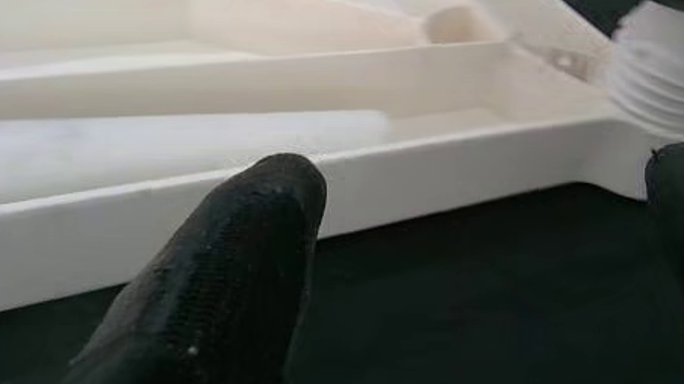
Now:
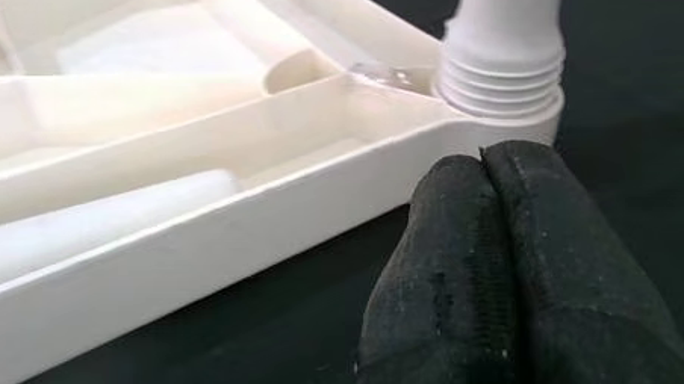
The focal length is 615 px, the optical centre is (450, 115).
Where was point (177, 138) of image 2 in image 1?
[339, 67]
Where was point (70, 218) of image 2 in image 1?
[235, 123]
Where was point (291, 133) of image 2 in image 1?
[438, 88]
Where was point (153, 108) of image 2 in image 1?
[310, 29]
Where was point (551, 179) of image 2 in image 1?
on the gripper
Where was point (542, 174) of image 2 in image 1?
on the gripper
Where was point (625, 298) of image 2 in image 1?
on the gripper
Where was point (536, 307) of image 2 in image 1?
on the gripper
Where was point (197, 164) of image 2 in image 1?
[348, 96]
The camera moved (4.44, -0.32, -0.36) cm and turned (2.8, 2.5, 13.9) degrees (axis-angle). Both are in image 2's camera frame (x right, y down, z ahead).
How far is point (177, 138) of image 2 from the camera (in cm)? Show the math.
Same point in image 1: (339, 67)
Lens distortion: small
Without the rotation = (339, 67) rotated by (-2.8, -2.5, -13.9) degrees = (307, 128)
Shift in x = 307 - 177 = 130 px
Pixels from centre = 307 - 450 = -143 px
Depth = (focal length × move right - pixels from centre × move ahead) / shift = (615 × 4.44 - (-143) × (-0.36)) / 130 = (2730.6 - 51.48) / 130 = 2679.12 / 130 = 20.6 cm
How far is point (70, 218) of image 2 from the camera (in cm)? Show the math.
Same point in image 1: (235, 123)
Lens distortion: small
Without the rotation = (235, 123) rotated by (-2.8, -2.5, -13.9) degrees = (216, 209)
Shift in x = 216 - 70 = 146 px
Pixels from centre = 216 - 450 = -234 px
Depth = (focal length × move right - pixels from centre × move ahead) / shift = (615 × 4.44 - (-234) × (-0.36)) / 146 = (2730.6 - 84.24) / 146 = 2646.36 / 146 = 18.1 cm
